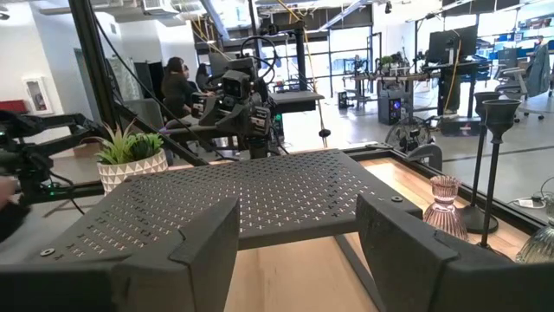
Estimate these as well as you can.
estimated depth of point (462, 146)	11.5 feet
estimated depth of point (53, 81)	15.8 feet
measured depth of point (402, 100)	16.0 feet
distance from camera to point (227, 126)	1.8 feet
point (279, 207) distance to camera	0.9 feet
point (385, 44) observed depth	16.8 feet
